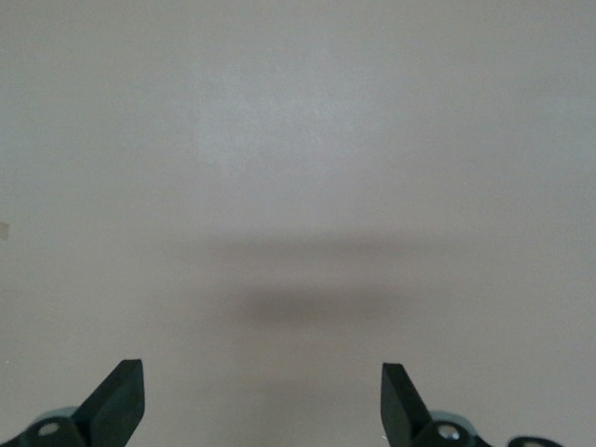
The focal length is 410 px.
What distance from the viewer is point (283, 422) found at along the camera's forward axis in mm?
596

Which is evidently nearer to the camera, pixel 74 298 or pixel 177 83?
pixel 177 83

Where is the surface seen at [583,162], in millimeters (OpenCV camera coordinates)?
(390, -83, 552)

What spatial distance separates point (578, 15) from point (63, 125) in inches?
27.32

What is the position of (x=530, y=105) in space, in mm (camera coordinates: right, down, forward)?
(311, -158, 541)

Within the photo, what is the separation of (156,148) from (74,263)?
200 mm

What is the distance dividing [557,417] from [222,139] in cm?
63.2

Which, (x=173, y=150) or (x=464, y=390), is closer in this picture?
(x=173, y=150)

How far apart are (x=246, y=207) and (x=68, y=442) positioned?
0.46 m

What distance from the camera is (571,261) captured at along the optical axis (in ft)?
1.87

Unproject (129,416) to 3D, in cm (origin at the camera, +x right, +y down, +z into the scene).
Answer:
(-5.8, 6.6, 13.7)

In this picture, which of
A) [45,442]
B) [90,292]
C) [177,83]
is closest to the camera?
[45,442]

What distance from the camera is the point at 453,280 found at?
571 mm

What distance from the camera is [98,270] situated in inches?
22.12

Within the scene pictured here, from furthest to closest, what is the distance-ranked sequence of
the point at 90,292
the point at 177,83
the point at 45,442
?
the point at 90,292 → the point at 177,83 → the point at 45,442

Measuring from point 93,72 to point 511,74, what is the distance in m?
0.55

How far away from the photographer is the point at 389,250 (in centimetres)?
56.4

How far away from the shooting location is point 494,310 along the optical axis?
0.58 meters

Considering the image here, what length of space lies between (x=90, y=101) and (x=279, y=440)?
55.0cm

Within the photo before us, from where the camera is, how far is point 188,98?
21.01 inches

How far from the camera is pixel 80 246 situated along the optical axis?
1.827 ft

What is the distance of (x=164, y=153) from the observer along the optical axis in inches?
21.35
